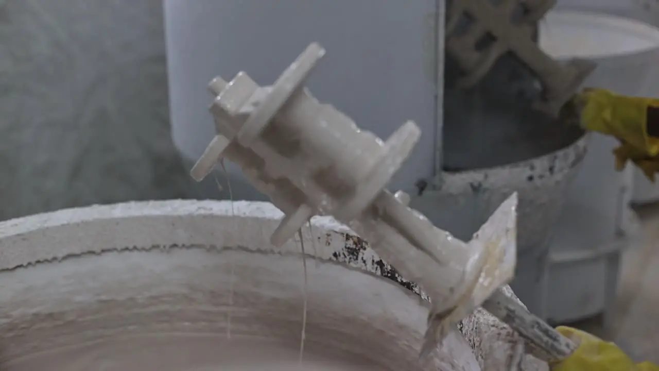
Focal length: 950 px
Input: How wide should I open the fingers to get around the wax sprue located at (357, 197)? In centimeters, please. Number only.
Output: 15
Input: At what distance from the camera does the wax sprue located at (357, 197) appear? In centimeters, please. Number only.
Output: 78
